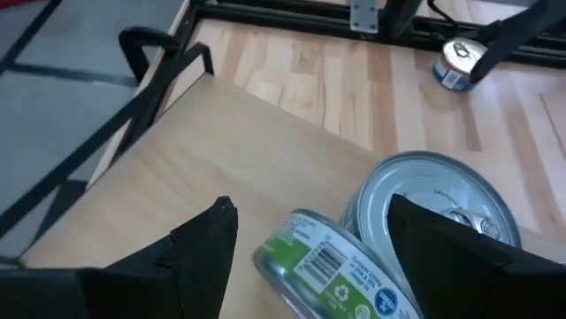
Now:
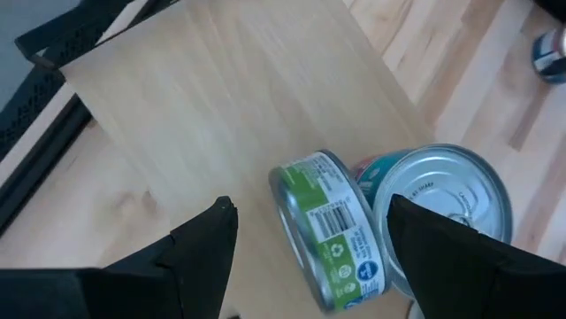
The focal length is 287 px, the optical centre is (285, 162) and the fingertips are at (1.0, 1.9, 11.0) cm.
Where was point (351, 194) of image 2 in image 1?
[329, 231]
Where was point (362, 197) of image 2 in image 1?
[345, 232]
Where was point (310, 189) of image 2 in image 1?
[290, 247]
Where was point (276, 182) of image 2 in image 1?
[260, 261]
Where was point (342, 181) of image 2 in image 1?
[316, 224]
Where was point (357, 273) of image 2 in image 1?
[377, 309]
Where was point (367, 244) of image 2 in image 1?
[369, 271]
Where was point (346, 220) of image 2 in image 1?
[335, 257]
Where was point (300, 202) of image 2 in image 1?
[287, 267]
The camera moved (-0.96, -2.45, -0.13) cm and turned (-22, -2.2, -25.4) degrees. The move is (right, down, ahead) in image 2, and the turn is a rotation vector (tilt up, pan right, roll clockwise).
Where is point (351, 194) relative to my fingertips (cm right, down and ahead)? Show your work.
Same point in image 1: (329, 231)
Lens distortion: small
Corrected for the turn = (329, 231) rotated by (22, 2.2, 25.4) degrees = (329, 137)
Parallax in y = 137 - 194 = -57 px
Pixels from centre = 137 - 162 = -25 px
Depth = (focal length × move down - pixels from centre × move ahead) / parallax = (287 × (-2.45) - (-25) × (-0.13)) / (-57) = (-703.15 - 3.25) / (-57) = -706.4 / (-57) = 12.4 cm
Right of the camera = (x - centre x) × depth / focal length = (351 - 285) × 12.4 / 287 = 2.9 cm
Down from the camera = (y - centre y) × depth / focal length = (194 - 162) × 12.4 / 287 = 1.4 cm
From the fingertips = (right, down, depth) - fingertips = (2.9, 1.4, 12.4) - (1.0, 1.9, 11.0) = (1.9, -0.5, 1.4) cm
Is that point where the fingertips would close? no
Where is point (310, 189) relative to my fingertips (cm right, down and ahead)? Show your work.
Same point in image 1: (290, 247)
Lens distortion: small
Corrected for the turn = (290, 247) rotated by (22, 2.2, 25.4) degrees = (289, 134)
Parallax in y = 134 - 189 = -55 px
Pixels from centre = 134 - 162 = -28 px
Depth = (focal length × move down - pixels from centre × move ahead) / parallax = (287 × (-2.45) - (-28) × (-0.13)) / (-55) = (-703.15 - 3.64) / (-55) = -706.79 / (-55) = 12.9 cm
Right of the camera = (x - centre x) × depth / focal length = (310 - 285) × 12.9 / 287 = 1.1 cm
Down from the camera = (y - centre y) × depth / focal length = (189 - 162) × 12.9 / 287 = 1.2 cm
From the fingertips = (right, down, depth) - fingertips = (1.1, 1.2, 12.9) - (1.0, 1.9, 11.0) = (0.1, -0.7, 1.9) cm
Is that point where the fingertips would close? no
